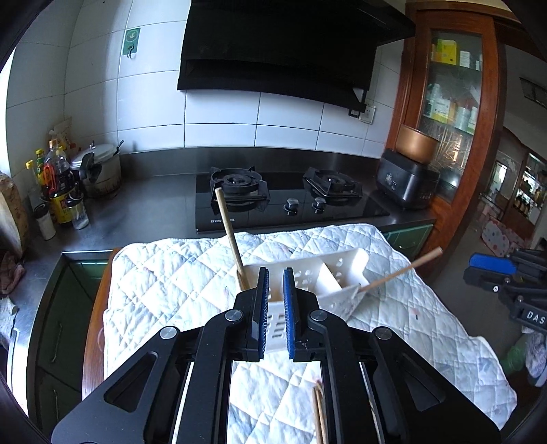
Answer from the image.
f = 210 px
the spot at (334, 95) rearward offset from the spot at (300, 208) ... 4.4 in.
viewer distance to the spot at (278, 244) ... 19.8 in.
camera-to-spot at (374, 127) distance ... 42.1 in.
z offset the spot at (441, 293) from the spot at (315, 229) ... 27.6 in.
camera-to-spot at (377, 277) distance ... 17.4 in.
